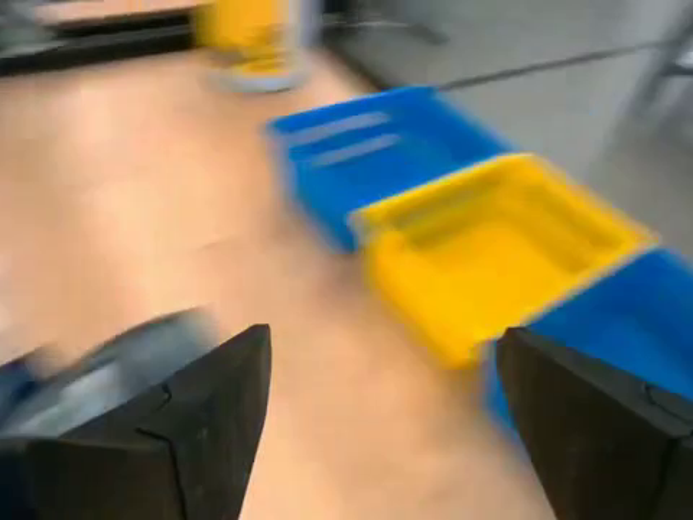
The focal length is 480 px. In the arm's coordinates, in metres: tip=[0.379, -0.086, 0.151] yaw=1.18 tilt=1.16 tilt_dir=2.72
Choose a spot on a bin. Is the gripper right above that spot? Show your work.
Bin: at (365, 146)
Spot straight below the gripper: below the image
Error right in the image: about 0.020 m
Error up in the image: about 0.298 m
Image right, in the arm's axes = (cos(yaw), sin(yaw)) = (cos(1.18), sin(1.18)) = (0.381, 0.925)
Image up, in the arm's axes = (-sin(yaw), cos(yaw)) = (-0.925, 0.381)
Move = error right * image right + error up * image up = 0.020 * (0.381, 0.925) + 0.298 * (-0.925, 0.381) = (-0.268, 0.132) m
Goal = tip + move = (0.379, -0.086) + (-0.268, 0.132) = (0.111, 0.046) m
Distance to move = sqrt((-0.268)^2 + 0.132^2) = 0.299 m
Lined up (within 0.02 m)? 0.299 >= 0.02, so no
